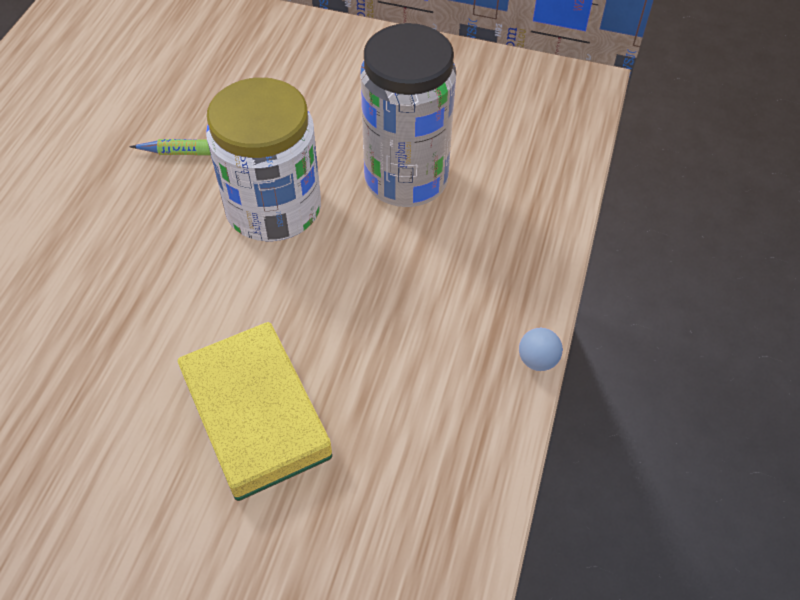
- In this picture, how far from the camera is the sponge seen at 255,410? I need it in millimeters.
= 610
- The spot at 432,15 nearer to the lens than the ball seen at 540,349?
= Nope
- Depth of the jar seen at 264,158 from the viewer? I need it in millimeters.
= 649
